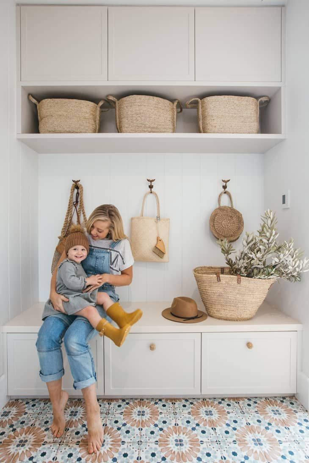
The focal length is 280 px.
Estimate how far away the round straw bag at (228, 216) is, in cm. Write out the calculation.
Opposite edges: (227, 190), (227, 240)
Actual span ≈ 39.5 cm
Apparent span = 240 − 190 = 50 px
Distance from the camera = focal length × actual span / apparent span = 280 × 39.5 / 50 = 221.2 cm
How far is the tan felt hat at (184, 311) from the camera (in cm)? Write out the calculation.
Opposite edges: (162, 311), (206, 318)
Actual span ≈ 29.0 cm
Apparent span = √((206 − 162)² + (318 − 311)²) = 45 px
Distance from the camera = focal length × actual span / apparent span = 280 × 29.0 / 45 = 180.4 cm
